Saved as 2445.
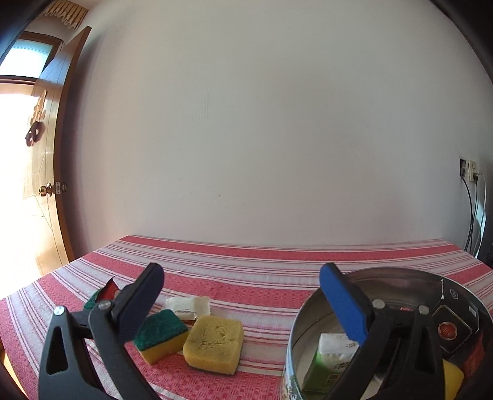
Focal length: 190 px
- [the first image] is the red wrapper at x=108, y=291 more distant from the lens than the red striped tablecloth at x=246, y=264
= no
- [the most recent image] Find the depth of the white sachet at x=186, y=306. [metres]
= 0.230
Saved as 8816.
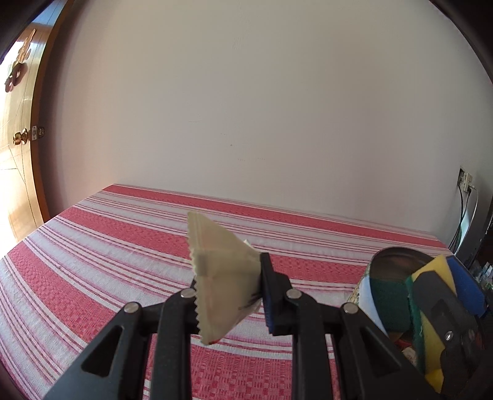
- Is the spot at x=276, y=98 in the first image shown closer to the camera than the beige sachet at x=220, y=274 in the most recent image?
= no
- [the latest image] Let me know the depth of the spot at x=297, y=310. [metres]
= 0.068
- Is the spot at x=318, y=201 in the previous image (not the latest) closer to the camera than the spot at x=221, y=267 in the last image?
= no
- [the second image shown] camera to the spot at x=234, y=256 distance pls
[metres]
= 0.081
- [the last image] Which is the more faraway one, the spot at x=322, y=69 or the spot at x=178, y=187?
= spot at x=178, y=187
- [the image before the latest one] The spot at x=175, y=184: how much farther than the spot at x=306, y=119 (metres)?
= 0.108
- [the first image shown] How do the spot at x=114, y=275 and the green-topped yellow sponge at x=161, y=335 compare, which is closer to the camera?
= green-topped yellow sponge at x=161, y=335
